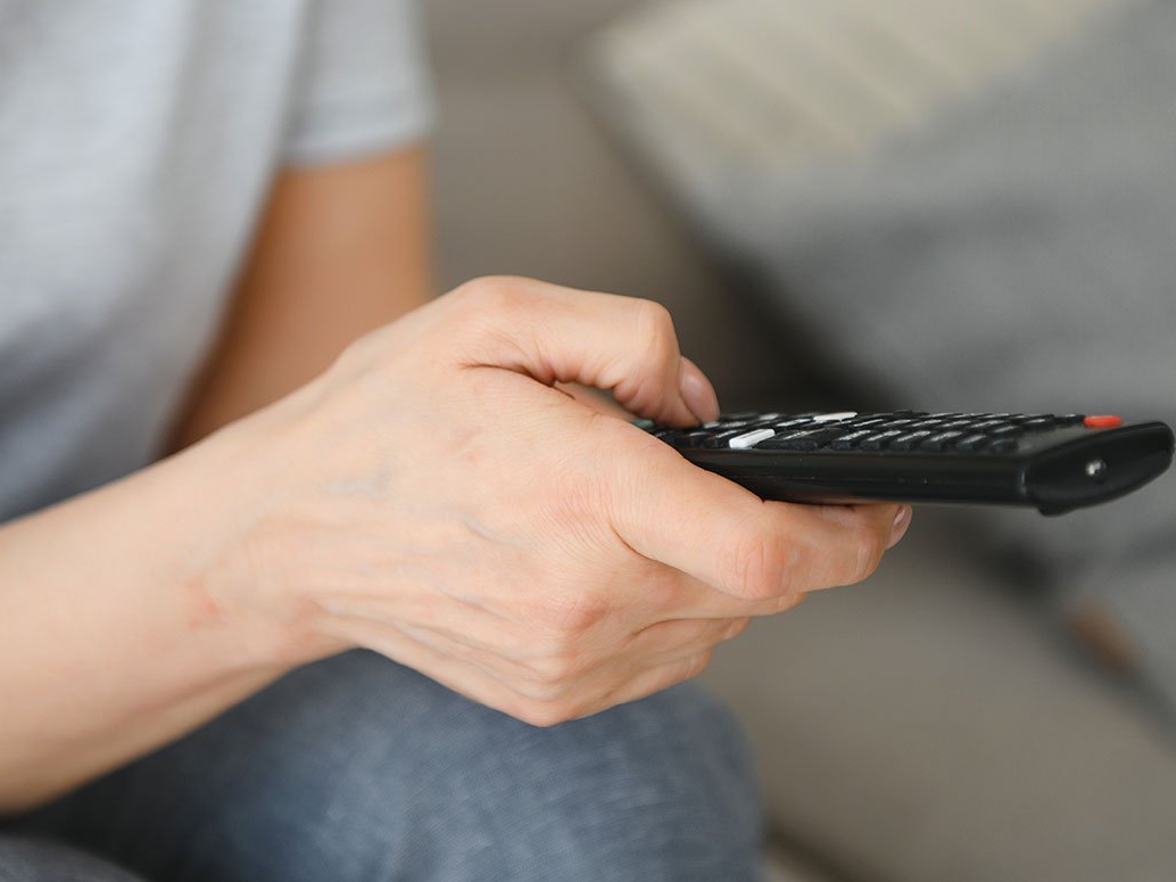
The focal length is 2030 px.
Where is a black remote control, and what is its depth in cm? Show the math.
Location: (930, 458)
Edge pixels: (644, 427), (1172, 462)
Size in pixels = sqrt((1172 - 644)^2 + (462 - 427)^2) = 529 px
Actual size ≈ 12.3 cm
Depth = focal length * actual size / size in pixels = 2030 * 12.3 / 529 = 47.2 cm
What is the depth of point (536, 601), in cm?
51.2
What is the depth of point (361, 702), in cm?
63.0
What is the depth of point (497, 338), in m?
0.520
